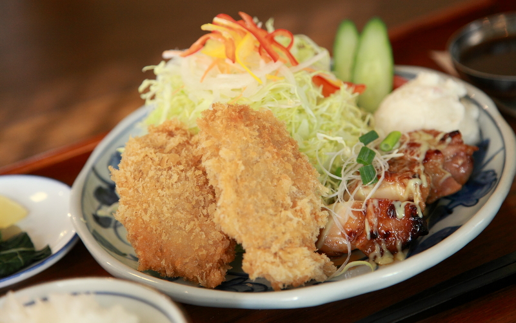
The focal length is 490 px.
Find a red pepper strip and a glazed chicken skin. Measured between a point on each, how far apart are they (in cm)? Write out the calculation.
Red pepper strip: pixel (266, 40), depth ≈ 28.8 cm
Glazed chicken skin: pixel (398, 197), depth ≈ 24.5 cm
Offset across the image ≈ 11.2 cm
Depth offset = 28.8 - 24.5 = 4.3 cm
Total distance = √(offset across the image² + depth offset²) = √(11.2² + 4.3²) = 12.0 cm
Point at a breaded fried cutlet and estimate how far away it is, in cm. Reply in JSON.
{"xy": [264, 194], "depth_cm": 22.3}
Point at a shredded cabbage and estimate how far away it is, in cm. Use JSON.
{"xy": [263, 91], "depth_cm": 28.5}
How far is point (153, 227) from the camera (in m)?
0.236
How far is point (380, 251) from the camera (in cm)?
23.5
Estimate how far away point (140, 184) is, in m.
0.244
